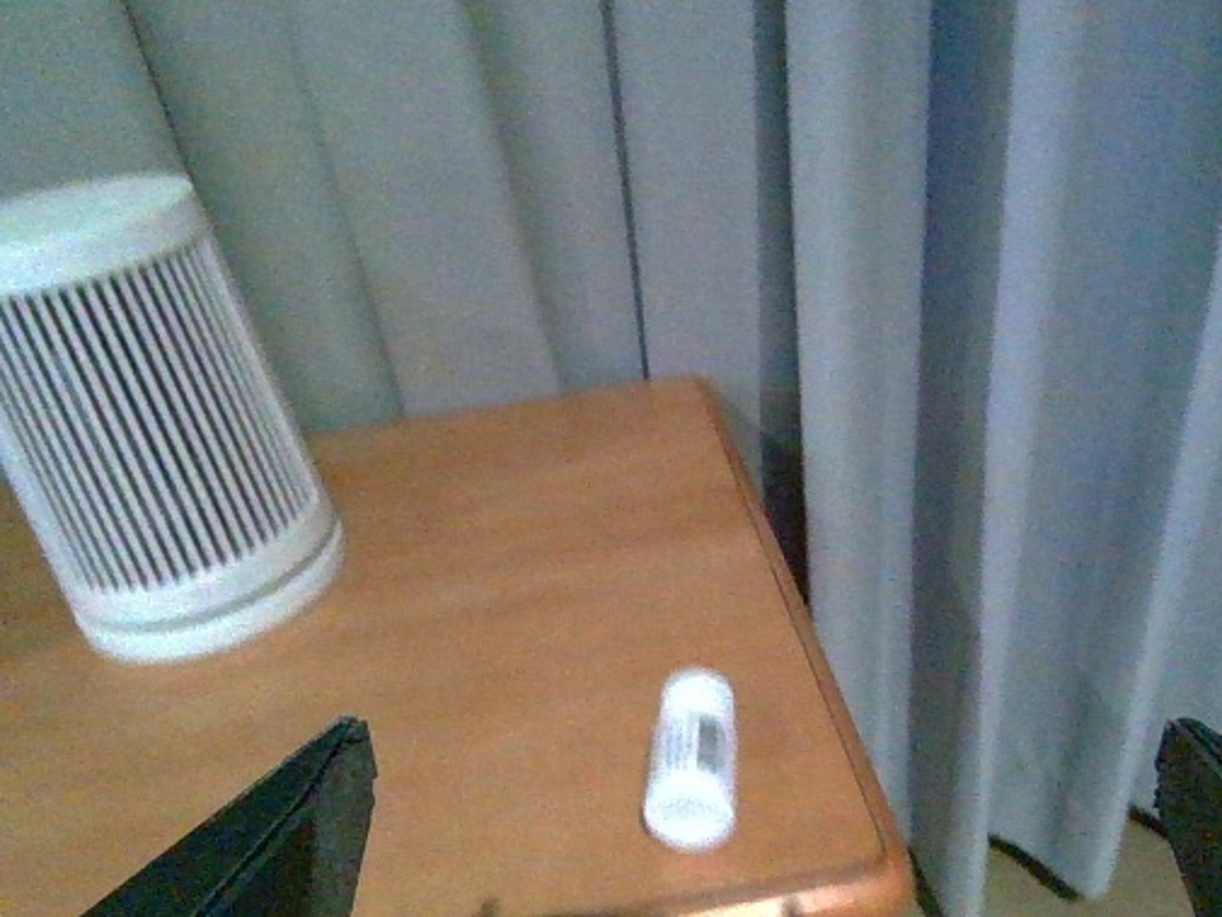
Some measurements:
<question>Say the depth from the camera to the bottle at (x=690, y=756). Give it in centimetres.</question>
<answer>32.3cm</answer>
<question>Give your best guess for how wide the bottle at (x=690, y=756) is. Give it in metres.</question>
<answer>0.030m</answer>
